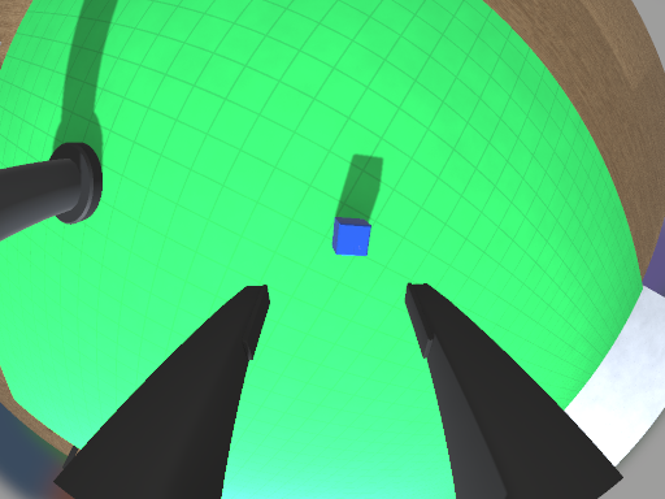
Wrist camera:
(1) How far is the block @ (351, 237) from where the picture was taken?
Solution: I'd estimate 23.6 centimetres.
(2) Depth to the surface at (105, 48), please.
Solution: Estimated at 15.8 centimetres.
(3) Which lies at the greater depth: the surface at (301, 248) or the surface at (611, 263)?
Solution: The surface at (611, 263).
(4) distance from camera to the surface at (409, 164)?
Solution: Maybe 25.1 centimetres.
